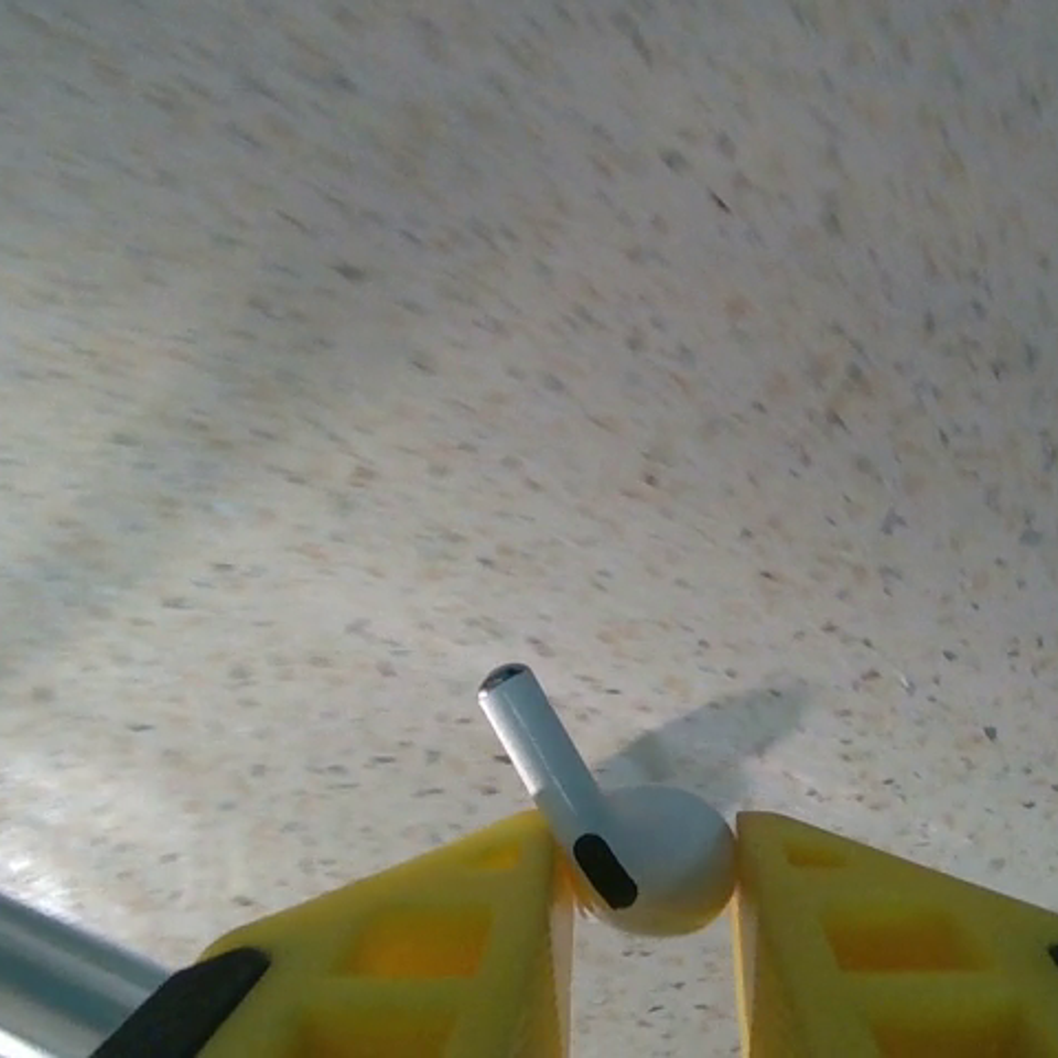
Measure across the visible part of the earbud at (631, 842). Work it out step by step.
Physical size ~ 2.7 cm
Opposite edges: (505, 748), (720, 909)
Size in pixels = sqrt((720 - 505)**2 + (909 - 748)**2) = 269 px
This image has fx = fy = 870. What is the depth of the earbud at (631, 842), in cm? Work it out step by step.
Depth = focal length * physical size / size in pixels = 870 * 2.7 / 269 = 8.7 cm
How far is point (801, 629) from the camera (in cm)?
17.5
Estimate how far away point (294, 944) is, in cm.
6.4
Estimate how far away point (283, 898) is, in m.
0.214
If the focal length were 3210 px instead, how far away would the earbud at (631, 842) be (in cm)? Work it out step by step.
Depth = focal length * physical size / size in pixels = 3210 * 2.7 / 269 = 32.2 cm
